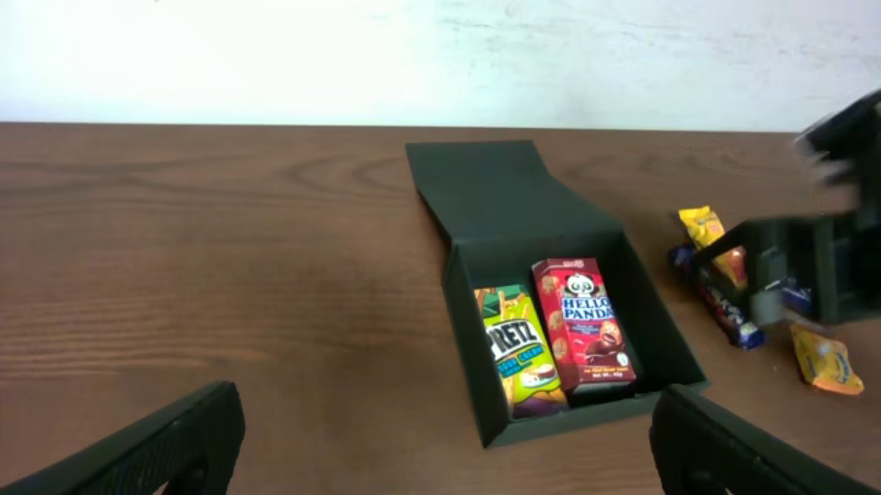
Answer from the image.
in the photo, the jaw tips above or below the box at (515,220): below
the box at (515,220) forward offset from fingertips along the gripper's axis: 15.3 inches
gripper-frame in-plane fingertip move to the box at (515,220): 3.1 inches to the right; 4.7 inches down
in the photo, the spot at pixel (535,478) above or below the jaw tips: below
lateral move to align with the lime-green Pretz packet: 2.8 inches to the right
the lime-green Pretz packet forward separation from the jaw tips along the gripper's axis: 11.6 inches
